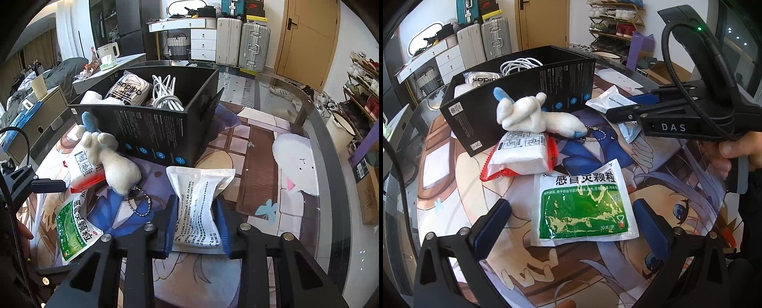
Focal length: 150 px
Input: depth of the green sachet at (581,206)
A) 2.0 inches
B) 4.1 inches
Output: B) 4.1 inches
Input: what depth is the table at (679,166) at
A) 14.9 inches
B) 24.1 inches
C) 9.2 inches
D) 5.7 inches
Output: D) 5.7 inches
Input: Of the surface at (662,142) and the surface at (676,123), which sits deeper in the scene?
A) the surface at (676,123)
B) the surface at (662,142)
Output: B) the surface at (662,142)
